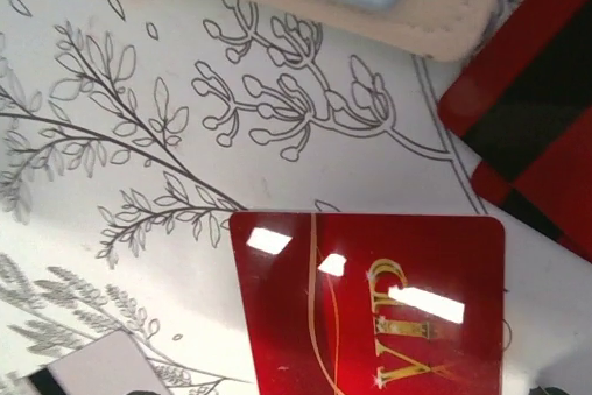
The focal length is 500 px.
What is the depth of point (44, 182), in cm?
11.6
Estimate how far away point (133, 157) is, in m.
0.105
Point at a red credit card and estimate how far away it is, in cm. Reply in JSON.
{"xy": [373, 288], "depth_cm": 9.8}
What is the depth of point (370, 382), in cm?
10.6
